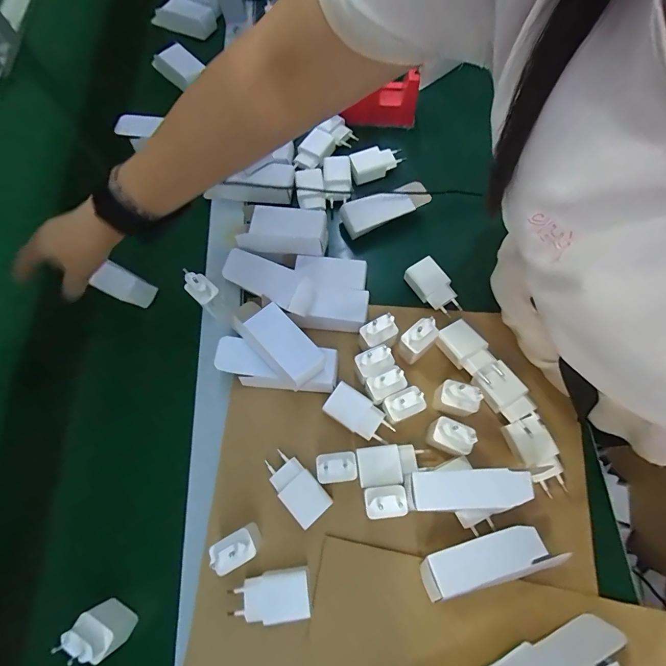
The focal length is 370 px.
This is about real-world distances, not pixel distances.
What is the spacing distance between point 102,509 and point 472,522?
0.48 meters

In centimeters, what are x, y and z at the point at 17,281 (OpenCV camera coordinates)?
(-79.8, -13.0, 93.9)

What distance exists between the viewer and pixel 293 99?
30.0cm

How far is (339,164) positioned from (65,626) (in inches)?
27.13

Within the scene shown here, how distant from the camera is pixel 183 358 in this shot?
540 mm

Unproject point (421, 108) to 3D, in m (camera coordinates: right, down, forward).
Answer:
(0.131, -0.332, 0.548)

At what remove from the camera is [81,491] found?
497 millimetres

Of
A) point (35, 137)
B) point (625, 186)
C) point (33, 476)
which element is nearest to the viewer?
point (625, 186)

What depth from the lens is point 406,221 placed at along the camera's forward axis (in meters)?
0.51

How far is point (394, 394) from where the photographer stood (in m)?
0.39

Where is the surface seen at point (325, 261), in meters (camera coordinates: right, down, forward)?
(-0.010, -0.090, 0.466)

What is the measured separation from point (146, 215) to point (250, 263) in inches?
5.57

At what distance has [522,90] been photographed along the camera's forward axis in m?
0.19

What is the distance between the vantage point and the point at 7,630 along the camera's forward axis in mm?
429

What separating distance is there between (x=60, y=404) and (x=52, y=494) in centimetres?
11.8

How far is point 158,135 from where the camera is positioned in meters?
0.31

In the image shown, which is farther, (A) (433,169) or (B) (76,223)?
(A) (433,169)

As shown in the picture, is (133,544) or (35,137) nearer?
(133,544)

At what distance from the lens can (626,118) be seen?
0.545ft

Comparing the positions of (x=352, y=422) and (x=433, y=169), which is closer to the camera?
(x=352, y=422)

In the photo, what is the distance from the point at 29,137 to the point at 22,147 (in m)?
0.02

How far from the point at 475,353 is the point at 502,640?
0.888 ft

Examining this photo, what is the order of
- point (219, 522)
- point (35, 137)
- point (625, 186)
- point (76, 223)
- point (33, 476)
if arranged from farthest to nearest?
point (35, 137)
point (33, 476)
point (219, 522)
point (76, 223)
point (625, 186)
